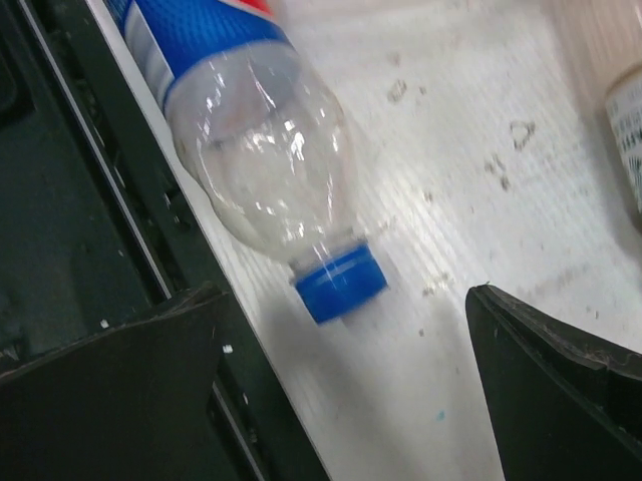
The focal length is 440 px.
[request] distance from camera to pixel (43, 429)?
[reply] ~6.5 cm.
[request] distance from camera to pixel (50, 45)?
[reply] ~22.4 cm.
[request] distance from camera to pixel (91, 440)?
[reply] ~7.7 cm.
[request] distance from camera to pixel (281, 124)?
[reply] ~15.1 cm.
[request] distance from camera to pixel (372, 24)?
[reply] ~20.5 cm.
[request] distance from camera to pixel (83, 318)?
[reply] ~19.6 cm.
